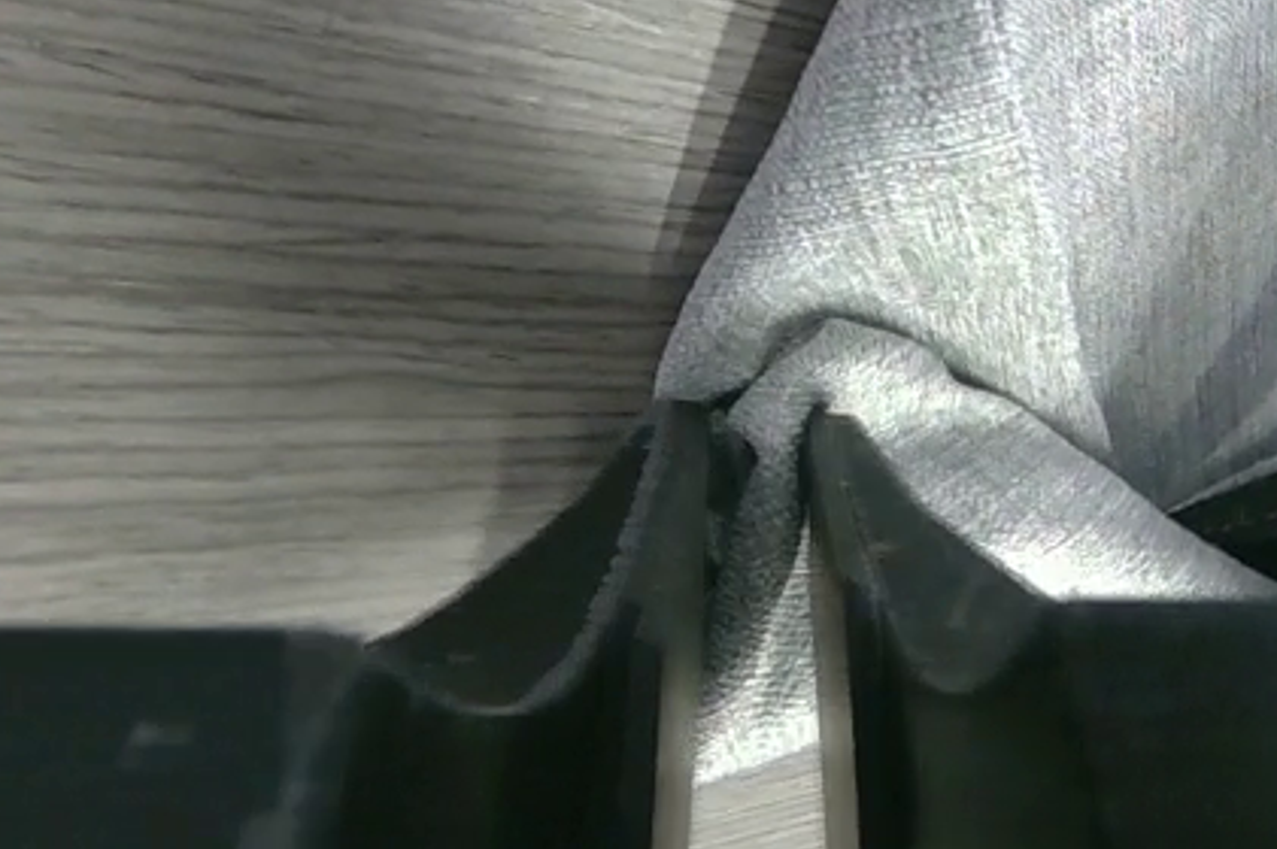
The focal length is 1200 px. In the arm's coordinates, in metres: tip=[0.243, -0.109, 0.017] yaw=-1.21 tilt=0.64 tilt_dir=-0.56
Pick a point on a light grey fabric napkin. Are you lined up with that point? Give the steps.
Light grey fabric napkin: at (1251, 65)
Where the gripper would land, going straight down: (728, 406)
Offset right in the picture ≈ 0.085 m
Offset up in the picture ≈ 0.033 m
Picture right, in the arm's axes = (cos(yaw), sin(yaw)) = (cos(-1.21), sin(-1.21)) = (0.353, -0.936)
Picture up, in the arm's axes = (-sin(yaw), cos(yaw)) = (0.936, 0.353)
Move = offset right × picture right + offset up × picture up = 0.085 × (0.353, -0.936) + 0.033 × (0.936, 0.353) = (0.061, -0.068) m
Goal = tip + move = (0.243, -0.109) + (0.061, -0.068) = (0.304, -0.177) m
Distance to move = √(0.061² + (-0.068)²) = 0.091 m
Lined up (within 0.02 m)? 0.091 ≥ 0.02, so no
